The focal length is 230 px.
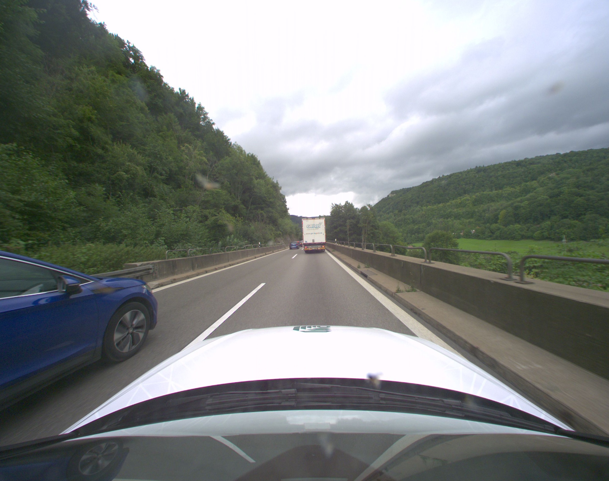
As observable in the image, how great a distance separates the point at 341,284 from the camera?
7656 mm

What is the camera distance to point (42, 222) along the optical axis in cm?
864

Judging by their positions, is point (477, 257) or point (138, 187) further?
point (138, 187)

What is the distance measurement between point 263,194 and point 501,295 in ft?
170

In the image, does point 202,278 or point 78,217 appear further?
point 78,217

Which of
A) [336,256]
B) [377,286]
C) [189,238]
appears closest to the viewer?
[377,286]

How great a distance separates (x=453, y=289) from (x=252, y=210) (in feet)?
167

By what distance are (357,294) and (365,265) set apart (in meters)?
5.13

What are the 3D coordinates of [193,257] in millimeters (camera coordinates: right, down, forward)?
(-5960, 966, 11798)

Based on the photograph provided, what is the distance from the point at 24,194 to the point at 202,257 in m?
6.85

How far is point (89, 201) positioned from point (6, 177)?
7299 mm

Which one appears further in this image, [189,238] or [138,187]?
[138,187]

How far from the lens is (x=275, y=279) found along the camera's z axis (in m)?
8.92

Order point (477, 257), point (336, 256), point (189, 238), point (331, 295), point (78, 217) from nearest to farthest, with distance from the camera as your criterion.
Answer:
point (331, 295) → point (78, 217) → point (477, 257) → point (189, 238) → point (336, 256)

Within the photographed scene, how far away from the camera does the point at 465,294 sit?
4.11 metres

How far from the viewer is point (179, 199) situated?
35.8 m

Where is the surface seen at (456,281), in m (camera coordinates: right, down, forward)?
(2.81, 0.80, 4.33)

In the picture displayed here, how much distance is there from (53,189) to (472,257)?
2169 cm

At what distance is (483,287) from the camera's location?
3670 mm

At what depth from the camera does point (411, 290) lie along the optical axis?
229 inches

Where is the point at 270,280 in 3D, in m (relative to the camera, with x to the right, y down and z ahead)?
(-1.52, 1.58, 8.95)

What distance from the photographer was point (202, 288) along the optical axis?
7.45m

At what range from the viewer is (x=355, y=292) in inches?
255
